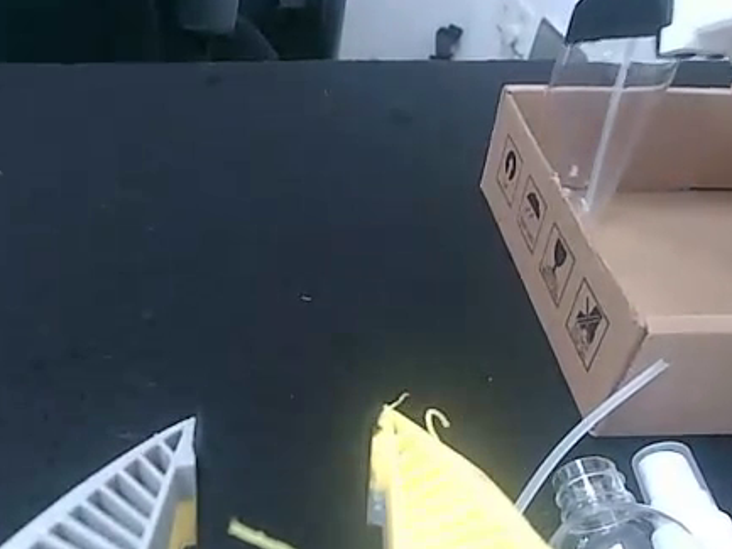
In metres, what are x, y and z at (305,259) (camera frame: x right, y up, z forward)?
(-0.027, 0.007, 0.343)

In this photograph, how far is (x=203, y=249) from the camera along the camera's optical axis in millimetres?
340

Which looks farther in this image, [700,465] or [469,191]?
[469,191]

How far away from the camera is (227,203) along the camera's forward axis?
0.369 meters

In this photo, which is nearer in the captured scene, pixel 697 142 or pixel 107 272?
pixel 107 272

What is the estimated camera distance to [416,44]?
2.018 m

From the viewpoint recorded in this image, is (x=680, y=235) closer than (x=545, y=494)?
No

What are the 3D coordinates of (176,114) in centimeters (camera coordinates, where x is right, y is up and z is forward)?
(-10.7, 9.1, 42.9)

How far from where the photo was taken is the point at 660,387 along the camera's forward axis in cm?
27.5

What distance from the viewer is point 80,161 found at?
0.383 metres

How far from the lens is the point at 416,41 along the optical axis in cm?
202.1

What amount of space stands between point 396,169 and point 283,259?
98mm

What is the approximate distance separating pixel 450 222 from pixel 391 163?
0.183 feet

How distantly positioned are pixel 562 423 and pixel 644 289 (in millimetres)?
101

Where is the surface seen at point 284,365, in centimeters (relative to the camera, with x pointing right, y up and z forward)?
(-3.1, -3.5, 29.1)

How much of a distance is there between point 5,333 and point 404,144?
0.235 meters

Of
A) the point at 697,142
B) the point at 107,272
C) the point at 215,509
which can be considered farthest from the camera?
the point at 697,142

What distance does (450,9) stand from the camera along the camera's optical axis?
6.444 feet

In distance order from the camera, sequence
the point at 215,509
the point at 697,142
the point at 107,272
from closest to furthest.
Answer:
the point at 215,509 < the point at 107,272 < the point at 697,142

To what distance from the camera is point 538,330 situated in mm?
326

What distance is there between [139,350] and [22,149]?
16.4 cm

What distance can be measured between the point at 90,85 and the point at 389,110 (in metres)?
0.177

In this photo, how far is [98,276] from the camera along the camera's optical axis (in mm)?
318
